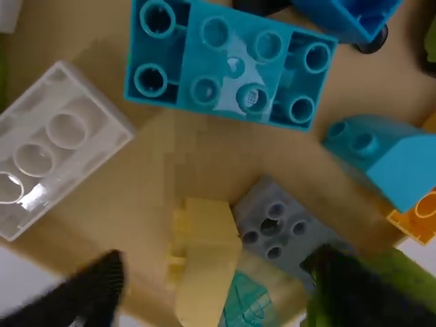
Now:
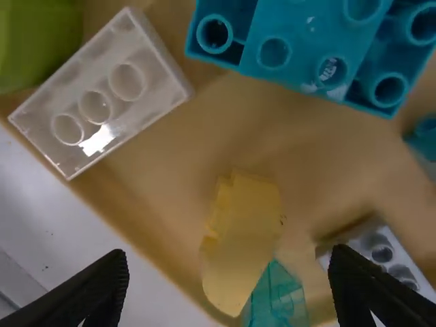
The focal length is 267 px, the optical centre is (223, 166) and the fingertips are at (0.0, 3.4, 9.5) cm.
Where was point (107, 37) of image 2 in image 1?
[41, 90]
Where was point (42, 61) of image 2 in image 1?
out of view
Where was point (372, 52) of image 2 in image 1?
[284, 81]
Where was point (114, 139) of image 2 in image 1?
[59, 189]
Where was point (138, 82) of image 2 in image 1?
[79, 128]
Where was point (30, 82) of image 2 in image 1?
out of view
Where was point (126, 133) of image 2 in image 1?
[72, 181]
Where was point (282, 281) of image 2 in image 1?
[248, 291]
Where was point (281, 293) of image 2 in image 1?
[250, 302]
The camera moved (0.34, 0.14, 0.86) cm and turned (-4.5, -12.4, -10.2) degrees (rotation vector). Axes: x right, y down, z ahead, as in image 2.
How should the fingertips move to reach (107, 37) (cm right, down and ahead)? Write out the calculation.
Same point in image 1: (41, 90)
Lens distortion: small
Without the rotation = (41, 90) rotated by (4.5, 12.4, 10.2) degrees = (128, 52)
Parallax in x = 128 - 107 = 21 px
Pixels from centre = 128 - 223 = -95 px
Depth = (focal length * move right - pixels from centre * move ahead) / parallax = (267 * 0.34 - (-95) * 0.86) / 21 = (90.78 - (-81.7)) / 21 = 172.48 / 21 = 8.2 cm
Right of the camera = (x - centre x) * depth / focal length = (107 - 223) * 8.2 / 267 = -3.6 cm
Down from the camera = (y - centre y) * depth / focal length = (37 - 166) * 8.2 / 267 = -4.0 cm
From the fingertips = (right, down, depth) - fingertips = (-3.6, -4.0, 8.2) - (0.0, 3.4, 9.5) = (-3.6, -7.4, -1.3) cm
Would closing now pinch that exact spot? no
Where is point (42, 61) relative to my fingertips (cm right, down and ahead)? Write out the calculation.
Same point in image 1: out of view, so can't triangulate
Depth by eye ~ 9.0 cm
Right of the camera = (x - centre x) * depth / focal length = (42 - 223) * 9.0 / 267 = -6.1 cm
Down from the camera = (y - centre y) * depth / focal length = (61 - 166) * 9.0 / 267 = -3.5 cm
From the fingertips = (right, down, depth) - fingertips = (-6.1, -3.5, 9.0) - (0.0, 3.4, 9.5) = (-6.1, -6.9, -0.5) cm
Would closing now pinch that exact spot? no
